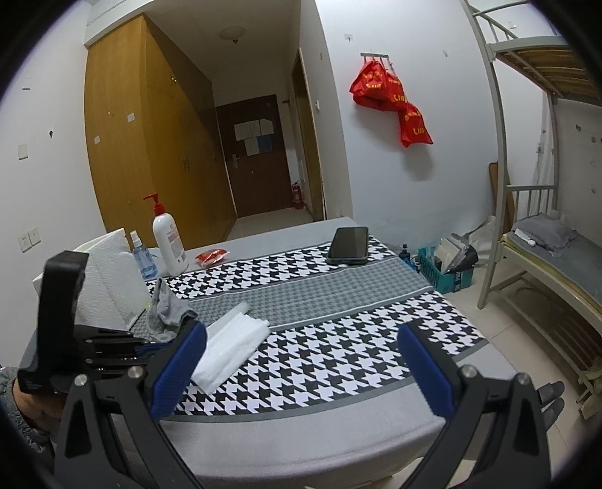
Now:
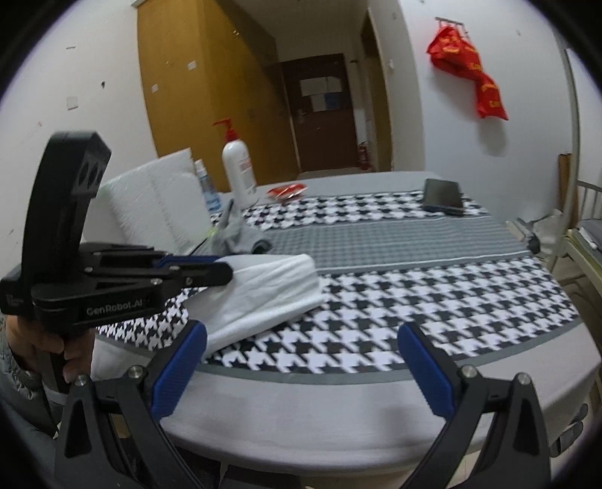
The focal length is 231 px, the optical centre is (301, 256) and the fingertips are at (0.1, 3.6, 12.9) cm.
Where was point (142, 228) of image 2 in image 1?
[92, 306]
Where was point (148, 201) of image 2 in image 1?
[93, 282]
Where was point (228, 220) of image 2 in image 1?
[159, 297]
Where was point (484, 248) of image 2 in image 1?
[385, 292]
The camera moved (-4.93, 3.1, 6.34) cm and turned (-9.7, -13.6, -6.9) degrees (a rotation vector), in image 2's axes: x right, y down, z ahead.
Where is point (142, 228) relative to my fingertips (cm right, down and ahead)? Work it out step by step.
Same point in image 1: (92, 306)
Lens distortion: too large to triangulate
Depth by eye ≈ 24.8 cm
Right of the camera ≈ -20.8 cm
Down from the camera ≈ -3.6 cm
From the fingertips = (right, down, depth) - fingertips = (-20.8, -3.6, 24.8) - (0.1, 3.6, 12.9) = (-20.9, -7.2, 11.9) cm
Between the fingers? no
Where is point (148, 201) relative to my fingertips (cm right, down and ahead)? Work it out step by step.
Same point in image 1: (93, 282)
Lens distortion: too large to triangulate
Depth by eye ≈ 25.4 cm
Right of the camera ≈ -20.6 cm
Down from the camera ≈ -7.4 cm
From the fingertips = (right, down, depth) - fingertips = (-20.6, -7.4, 25.4) - (0.1, 3.6, 12.9) = (-20.7, -11.0, 12.5) cm
Between the fingers? no
